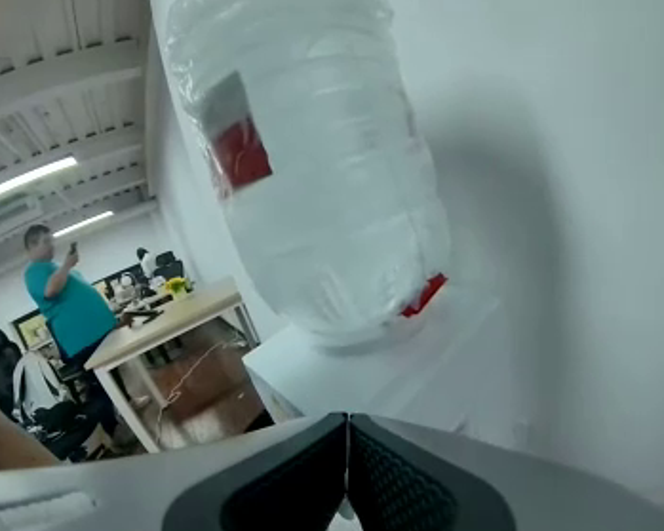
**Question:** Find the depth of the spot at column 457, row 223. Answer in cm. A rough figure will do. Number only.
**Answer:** 50

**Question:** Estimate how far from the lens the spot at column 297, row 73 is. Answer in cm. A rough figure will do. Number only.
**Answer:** 21

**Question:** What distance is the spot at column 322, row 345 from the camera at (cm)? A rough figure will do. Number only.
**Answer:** 36

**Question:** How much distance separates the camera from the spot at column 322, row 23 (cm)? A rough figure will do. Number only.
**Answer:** 21

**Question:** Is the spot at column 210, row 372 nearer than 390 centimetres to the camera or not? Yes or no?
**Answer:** Yes

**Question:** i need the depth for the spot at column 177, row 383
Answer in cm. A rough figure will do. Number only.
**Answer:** 287

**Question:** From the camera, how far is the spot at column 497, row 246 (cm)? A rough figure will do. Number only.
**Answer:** 46

